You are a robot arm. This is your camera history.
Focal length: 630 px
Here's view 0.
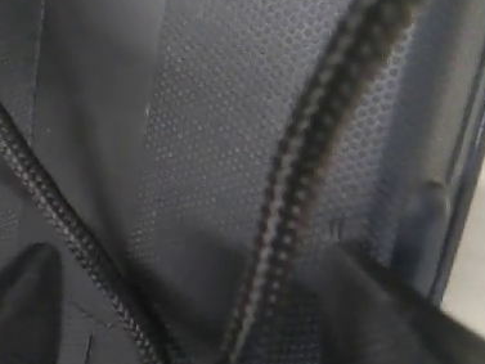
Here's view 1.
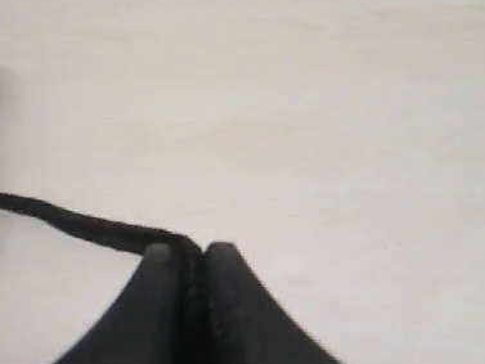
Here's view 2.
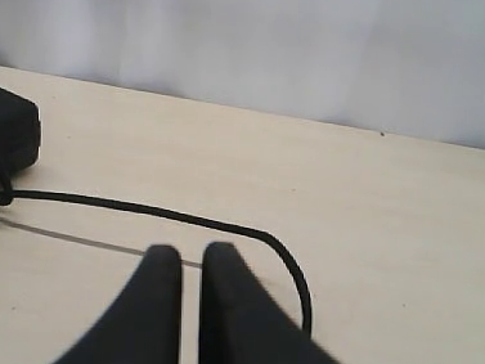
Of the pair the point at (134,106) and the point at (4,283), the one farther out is the point at (134,106).
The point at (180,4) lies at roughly 68.1 centimetres from the camera.
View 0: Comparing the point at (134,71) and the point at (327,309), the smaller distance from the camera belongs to the point at (327,309).
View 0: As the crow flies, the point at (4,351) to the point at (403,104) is 7.8 centimetres.
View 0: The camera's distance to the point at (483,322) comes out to 18.0 centimetres.
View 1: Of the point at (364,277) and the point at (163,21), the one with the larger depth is the point at (163,21).
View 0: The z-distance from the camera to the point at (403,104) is 11.7 centimetres.
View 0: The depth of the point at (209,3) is 14.0 centimetres.
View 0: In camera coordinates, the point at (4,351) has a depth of 8.6 centimetres.
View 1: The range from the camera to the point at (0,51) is 44.8 centimetres.
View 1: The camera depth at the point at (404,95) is 38.6 centimetres.
